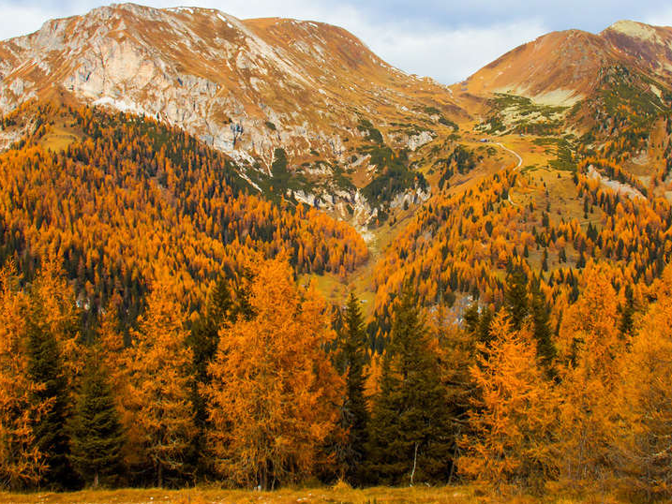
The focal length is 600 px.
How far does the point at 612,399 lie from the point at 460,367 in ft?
44.5

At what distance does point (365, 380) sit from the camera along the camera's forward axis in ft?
168

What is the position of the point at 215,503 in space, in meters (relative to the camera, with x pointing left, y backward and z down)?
(5.37, -26.75, 10.82)

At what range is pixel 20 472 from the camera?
3638cm

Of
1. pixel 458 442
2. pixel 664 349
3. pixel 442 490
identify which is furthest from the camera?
pixel 458 442

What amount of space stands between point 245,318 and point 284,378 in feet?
15.2

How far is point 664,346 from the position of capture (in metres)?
25.5

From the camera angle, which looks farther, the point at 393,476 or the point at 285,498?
the point at 393,476

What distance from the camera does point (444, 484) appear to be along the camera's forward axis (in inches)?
1721

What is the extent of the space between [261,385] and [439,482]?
745 inches

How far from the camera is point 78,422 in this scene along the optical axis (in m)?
37.4

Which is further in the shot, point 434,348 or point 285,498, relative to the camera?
point 434,348

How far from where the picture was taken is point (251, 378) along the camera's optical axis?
112ft

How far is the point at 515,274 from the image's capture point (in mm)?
53366

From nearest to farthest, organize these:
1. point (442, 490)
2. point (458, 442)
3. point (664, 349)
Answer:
point (664, 349) → point (442, 490) → point (458, 442)

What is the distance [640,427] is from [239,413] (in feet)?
63.9

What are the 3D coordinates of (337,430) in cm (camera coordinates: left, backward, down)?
(10, -4448, 1271)

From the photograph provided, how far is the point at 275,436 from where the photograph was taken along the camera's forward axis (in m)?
34.3

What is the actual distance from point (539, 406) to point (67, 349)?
31379 millimetres

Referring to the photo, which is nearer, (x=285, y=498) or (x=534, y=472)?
(x=285, y=498)

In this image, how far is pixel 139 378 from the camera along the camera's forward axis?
40.6 metres

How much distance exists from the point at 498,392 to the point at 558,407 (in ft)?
11.6

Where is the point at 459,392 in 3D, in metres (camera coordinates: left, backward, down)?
(-8.79, -45.60, 10.10)
